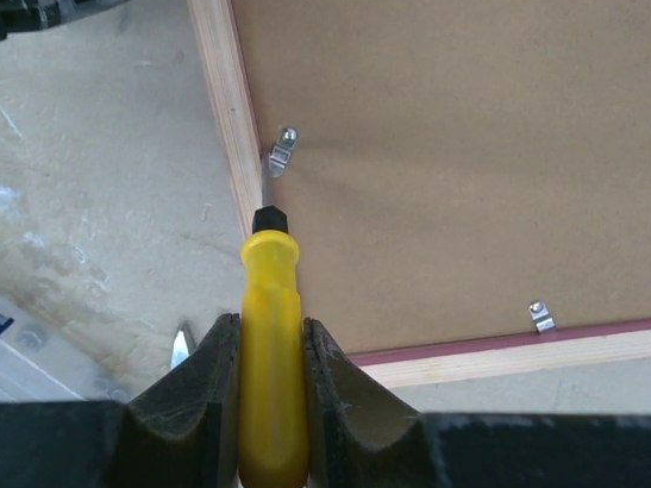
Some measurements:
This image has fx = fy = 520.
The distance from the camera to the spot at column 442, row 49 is 8.3 inches.
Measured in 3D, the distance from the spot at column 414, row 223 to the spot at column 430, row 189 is 0.7 inches.
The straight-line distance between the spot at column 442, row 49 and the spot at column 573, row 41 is 2.0 inches.
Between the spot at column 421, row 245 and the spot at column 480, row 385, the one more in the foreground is the spot at column 421, row 245.
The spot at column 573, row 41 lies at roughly 8.2 inches from the camera.
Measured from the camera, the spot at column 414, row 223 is 9.4 inches away.
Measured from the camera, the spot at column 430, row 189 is 9.2 inches away.
